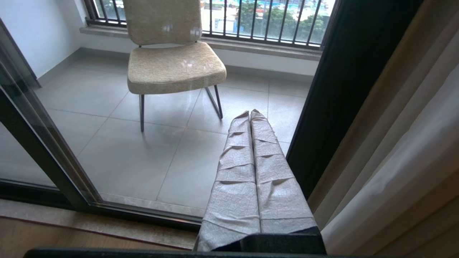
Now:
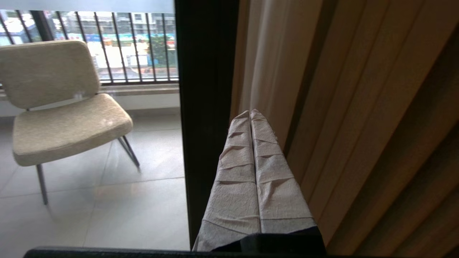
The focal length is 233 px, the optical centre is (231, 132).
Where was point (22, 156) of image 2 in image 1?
[134, 84]
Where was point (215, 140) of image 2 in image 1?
[347, 90]
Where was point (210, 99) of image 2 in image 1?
[364, 35]
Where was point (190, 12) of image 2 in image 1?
out of view
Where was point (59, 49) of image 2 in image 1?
out of view
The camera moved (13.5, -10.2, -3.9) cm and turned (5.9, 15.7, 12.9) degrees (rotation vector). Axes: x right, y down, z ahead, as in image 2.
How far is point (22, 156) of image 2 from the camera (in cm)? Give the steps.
In image 1: (134, 84)
Lens distortion: small
With the camera's turn undone = (134, 84) rotated by (-5.9, -15.7, -12.9) degrees = (42, 137)
Parallax in x = 42 - 22 = 20 px
Pixels from centre = 42 - 231 = -189 px
Depth = (focal length · move right - pixels from centre · move ahead) / parallax = (233 · 13.5 - (-189) · (-3.9)) / 20 = (3145.5 - 737.1) / 20 = 2408.4 / 20 = 120.4 cm
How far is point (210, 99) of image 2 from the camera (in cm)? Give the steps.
In image 1: (364, 35)
Lens distortion: small
With the camera's turn undone = (364, 35) rotated by (-5.9, -15.7, -12.9) degrees = (268, 53)
Parallax in x = 268 - 210 = 58 px
Pixels from centre = 268 - 231 = 37 px
Depth = (focal length · move right - pixels from centre · move ahead) / parallax = (233 · 13.5 - 37 · (-3.9)) / 58 = (3145.5 - (-144.3)) / 58 = 3289.8 / 58 = 56.7 cm
